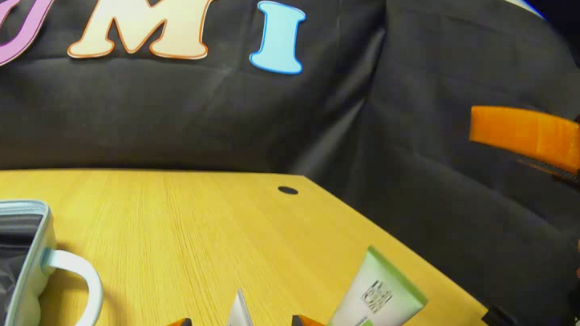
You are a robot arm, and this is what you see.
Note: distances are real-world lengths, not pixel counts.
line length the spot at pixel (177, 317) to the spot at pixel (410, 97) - 1012mm
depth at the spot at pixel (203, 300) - 224mm
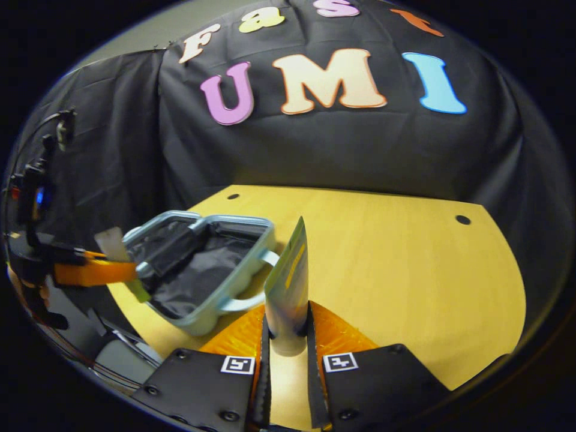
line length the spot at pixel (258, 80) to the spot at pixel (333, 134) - 400mm
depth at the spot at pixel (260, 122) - 675mm
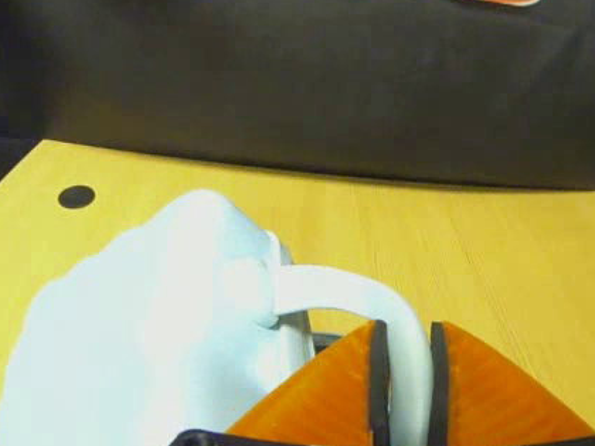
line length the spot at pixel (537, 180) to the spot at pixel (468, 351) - 699mm
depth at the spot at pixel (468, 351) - 119mm
